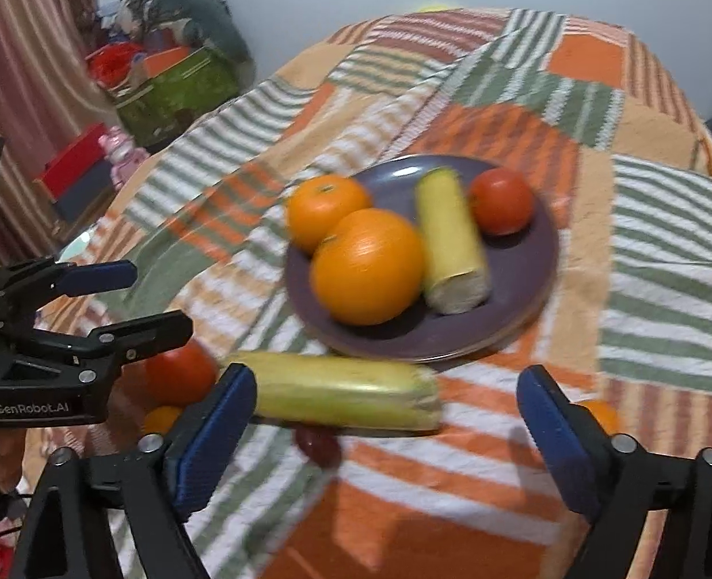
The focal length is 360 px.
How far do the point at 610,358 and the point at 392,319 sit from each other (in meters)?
0.135

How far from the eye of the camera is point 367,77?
1.419ft

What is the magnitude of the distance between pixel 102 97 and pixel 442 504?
1883mm

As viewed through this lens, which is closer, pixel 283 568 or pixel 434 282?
pixel 283 568

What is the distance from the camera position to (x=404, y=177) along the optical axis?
0.935ft

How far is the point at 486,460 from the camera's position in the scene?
0.150 metres

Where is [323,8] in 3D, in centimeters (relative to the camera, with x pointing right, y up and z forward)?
(-15.4, 110.0, 108.3)

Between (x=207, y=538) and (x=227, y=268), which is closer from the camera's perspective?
(x=207, y=538)

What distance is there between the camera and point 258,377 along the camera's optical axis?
0.167 meters

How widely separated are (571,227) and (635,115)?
250mm

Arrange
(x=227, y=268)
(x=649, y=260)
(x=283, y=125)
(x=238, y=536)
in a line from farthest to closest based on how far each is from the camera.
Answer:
(x=283, y=125) > (x=227, y=268) > (x=649, y=260) > (x=238, y=536)

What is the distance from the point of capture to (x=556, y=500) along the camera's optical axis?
128 millimetres

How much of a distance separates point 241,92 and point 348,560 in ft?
6.097

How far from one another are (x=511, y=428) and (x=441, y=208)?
0.459 feet

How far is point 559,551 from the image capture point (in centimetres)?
11.2

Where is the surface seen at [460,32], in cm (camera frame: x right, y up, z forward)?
(15.7, 40.8, 44.0)

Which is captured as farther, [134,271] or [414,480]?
[134,271]

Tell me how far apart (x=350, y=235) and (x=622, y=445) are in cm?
15.7

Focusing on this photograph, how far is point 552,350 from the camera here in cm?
17.8

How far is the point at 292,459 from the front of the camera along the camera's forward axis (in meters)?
0.172

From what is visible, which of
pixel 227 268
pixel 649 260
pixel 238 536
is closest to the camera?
pixel 238 536

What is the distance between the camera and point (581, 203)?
230mm

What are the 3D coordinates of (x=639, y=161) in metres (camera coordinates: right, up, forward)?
(0.267, 0.120, 0.241)
